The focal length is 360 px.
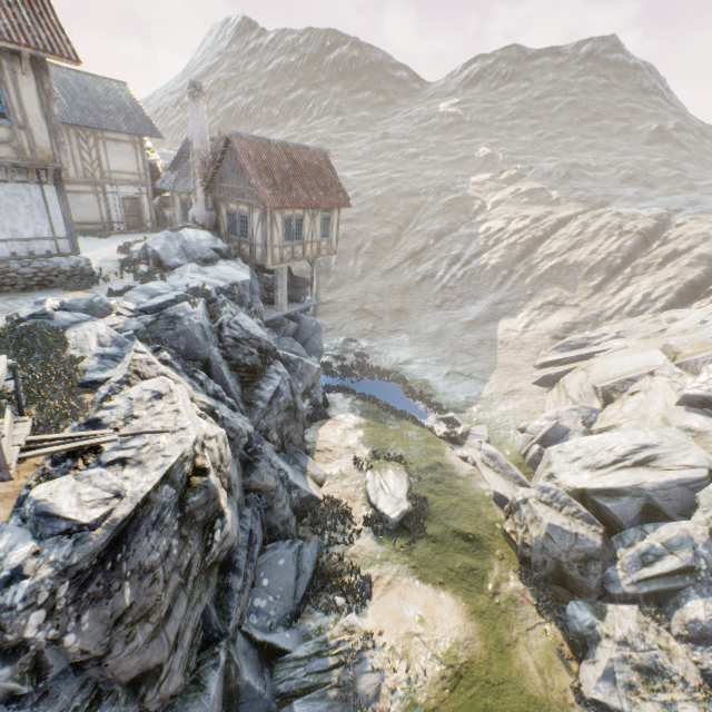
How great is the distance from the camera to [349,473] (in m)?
16.6

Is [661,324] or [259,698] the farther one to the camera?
[661,324]

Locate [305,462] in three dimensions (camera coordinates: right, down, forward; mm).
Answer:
(-2204, 4626, 15500)

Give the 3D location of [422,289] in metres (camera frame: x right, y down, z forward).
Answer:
(7.44, -7.44, 40.00)

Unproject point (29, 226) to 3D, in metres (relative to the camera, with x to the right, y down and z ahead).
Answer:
(-11.20, -4.45, 12.21)

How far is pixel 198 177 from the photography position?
18.9m

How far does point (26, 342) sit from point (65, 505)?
6097 mm

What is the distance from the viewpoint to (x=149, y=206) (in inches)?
960

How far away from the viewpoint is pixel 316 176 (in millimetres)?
21125

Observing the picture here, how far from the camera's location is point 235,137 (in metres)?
17.1

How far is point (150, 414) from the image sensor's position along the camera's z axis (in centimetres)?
644

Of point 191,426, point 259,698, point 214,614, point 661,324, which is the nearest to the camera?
point 191,426

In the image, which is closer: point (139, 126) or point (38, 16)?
point (38, 16)

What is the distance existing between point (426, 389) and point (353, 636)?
19.2 metres

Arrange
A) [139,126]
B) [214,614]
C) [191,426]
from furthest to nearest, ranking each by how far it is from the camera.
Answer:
[139,126] → [214,614] → [191,426]

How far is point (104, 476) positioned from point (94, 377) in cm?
353

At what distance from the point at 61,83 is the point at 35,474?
25.6 meters

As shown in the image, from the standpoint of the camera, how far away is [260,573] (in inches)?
402

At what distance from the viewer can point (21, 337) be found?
8.72m

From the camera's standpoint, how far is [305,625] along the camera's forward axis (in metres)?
10.4

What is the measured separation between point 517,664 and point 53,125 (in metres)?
22.2

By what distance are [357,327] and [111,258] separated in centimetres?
2189

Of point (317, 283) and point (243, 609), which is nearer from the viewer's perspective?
point (243, 609)
